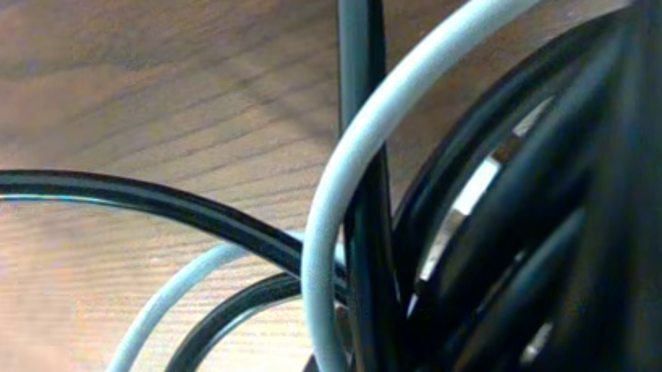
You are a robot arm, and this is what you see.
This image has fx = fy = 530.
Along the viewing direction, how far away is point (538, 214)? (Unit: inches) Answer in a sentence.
That's 3.2 in.
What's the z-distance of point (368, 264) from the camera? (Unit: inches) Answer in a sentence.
I'd estimate 3.2 in.
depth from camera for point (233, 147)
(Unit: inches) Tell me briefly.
5.1 in, roughly.
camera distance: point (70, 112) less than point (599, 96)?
No.
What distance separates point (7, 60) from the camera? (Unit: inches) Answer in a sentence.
It's 5.9 in away.
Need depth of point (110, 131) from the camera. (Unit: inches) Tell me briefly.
Estimated at 5.8 in.
